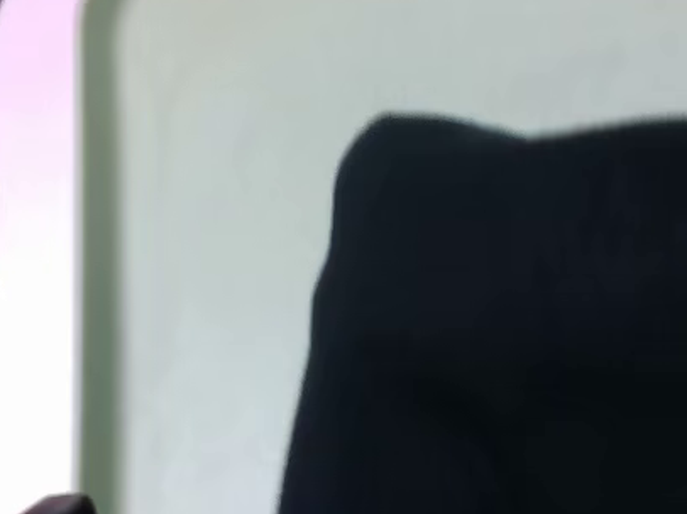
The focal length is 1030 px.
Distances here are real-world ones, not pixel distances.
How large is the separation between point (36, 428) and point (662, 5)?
19.0 cm

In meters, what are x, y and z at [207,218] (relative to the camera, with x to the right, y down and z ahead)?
(-0.036, -0.010, 0.281)

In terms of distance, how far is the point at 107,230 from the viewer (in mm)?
279

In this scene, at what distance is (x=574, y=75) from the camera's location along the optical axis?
0.261m

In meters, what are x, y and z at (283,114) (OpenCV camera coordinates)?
(-0.016, -0.039, 0.287)

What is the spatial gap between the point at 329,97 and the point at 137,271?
2.72 inches

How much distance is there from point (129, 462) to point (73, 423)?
0.018 metres

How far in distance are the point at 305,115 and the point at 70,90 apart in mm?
72

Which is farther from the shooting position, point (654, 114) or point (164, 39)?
point (164, 39)

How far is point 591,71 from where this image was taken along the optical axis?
259mm

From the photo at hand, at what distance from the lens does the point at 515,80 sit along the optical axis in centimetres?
26.5

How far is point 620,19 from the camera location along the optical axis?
0.261 metres

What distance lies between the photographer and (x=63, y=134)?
0.298 m

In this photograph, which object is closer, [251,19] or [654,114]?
[654,114]

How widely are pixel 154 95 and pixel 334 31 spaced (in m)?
0.056

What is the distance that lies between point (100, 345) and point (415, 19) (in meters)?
0.119

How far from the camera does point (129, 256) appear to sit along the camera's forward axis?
277 millimetres

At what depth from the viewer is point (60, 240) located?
28.1cm

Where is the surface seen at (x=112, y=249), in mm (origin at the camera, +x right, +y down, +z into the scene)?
(-60, -2, 277)

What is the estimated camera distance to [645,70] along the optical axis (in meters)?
0.254

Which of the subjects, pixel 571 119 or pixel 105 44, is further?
pixel 105 44
